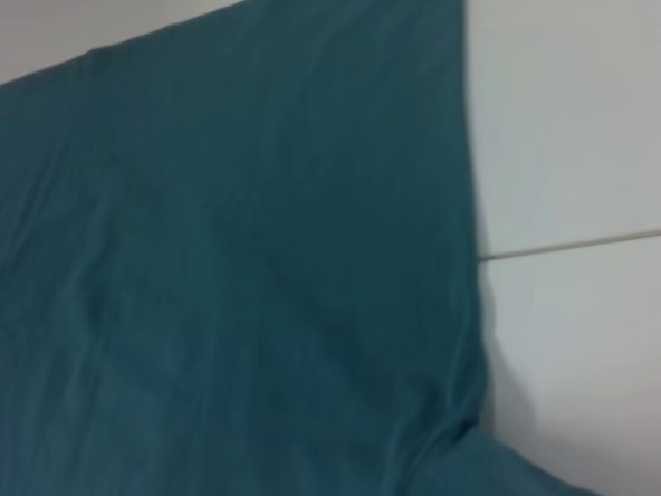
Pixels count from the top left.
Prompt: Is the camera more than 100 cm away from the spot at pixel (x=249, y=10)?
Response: Nope.

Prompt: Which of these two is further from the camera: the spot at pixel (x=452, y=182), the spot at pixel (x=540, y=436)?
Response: spot at pixel (x=452, y=182)

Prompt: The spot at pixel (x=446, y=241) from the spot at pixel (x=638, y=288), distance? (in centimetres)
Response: 9.9

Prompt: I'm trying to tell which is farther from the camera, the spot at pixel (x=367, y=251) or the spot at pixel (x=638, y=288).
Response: spot at pixel (x=367, y=251)

